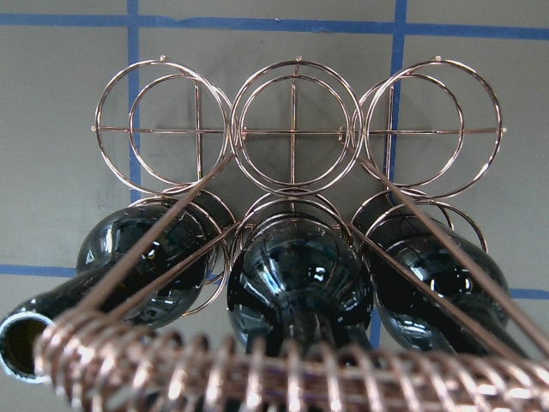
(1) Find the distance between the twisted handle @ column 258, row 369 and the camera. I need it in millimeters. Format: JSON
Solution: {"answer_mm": 111}
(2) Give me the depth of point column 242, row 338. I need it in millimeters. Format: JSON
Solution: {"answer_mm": 177}
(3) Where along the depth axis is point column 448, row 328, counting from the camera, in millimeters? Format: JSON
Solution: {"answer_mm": 196}
